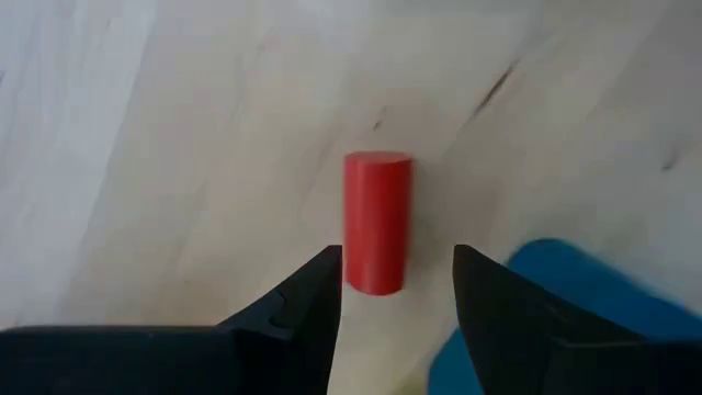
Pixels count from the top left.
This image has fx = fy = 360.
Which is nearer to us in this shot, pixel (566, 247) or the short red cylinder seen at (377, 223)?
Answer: The short red cylinder seen at (377, 223)
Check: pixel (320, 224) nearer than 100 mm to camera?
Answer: No
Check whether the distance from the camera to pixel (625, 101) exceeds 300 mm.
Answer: No
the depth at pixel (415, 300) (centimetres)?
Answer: 19.1 cm
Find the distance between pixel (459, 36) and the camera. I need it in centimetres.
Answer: 14.9 cm
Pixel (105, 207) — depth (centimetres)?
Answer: 18.4 cm
